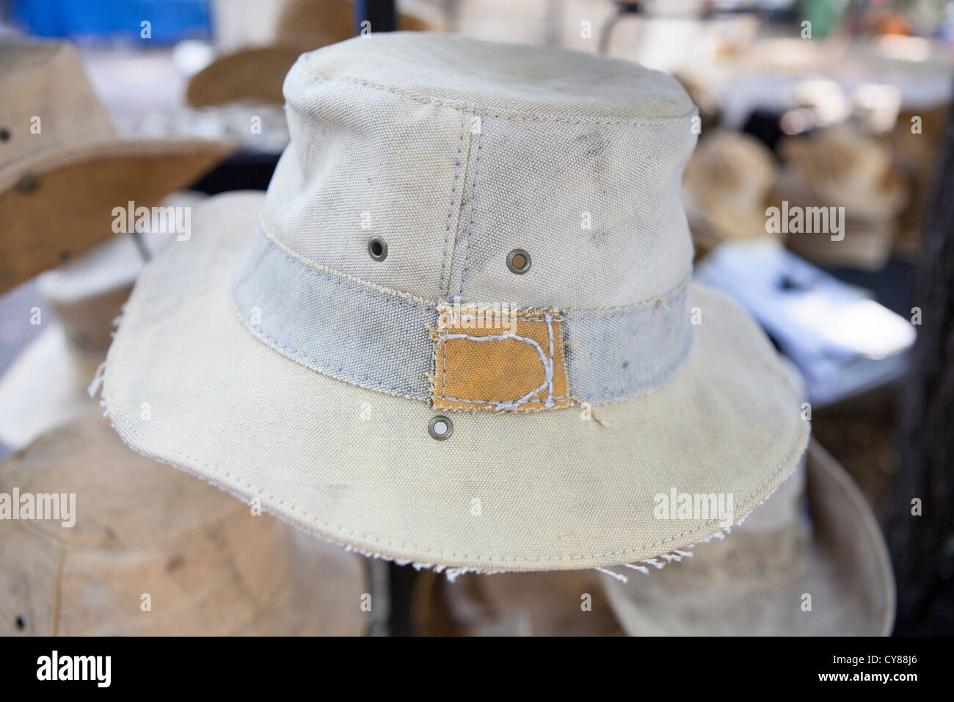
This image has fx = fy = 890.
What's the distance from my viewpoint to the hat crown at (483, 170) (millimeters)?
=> Roughly 359 millimetres
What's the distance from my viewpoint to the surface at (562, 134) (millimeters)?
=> Roughly 359 millimetres
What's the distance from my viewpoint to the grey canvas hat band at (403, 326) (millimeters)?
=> Roughly 379 millimetres
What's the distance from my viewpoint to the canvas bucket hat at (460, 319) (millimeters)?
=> Roughly 373 millimetres
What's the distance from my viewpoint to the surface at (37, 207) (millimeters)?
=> Roughly 542 millimetres
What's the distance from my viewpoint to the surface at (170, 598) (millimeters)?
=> Roughly 494 millimetres
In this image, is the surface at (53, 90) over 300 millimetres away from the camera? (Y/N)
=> Y
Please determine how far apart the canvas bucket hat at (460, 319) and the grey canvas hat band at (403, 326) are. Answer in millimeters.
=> Roughly 25 millimetres
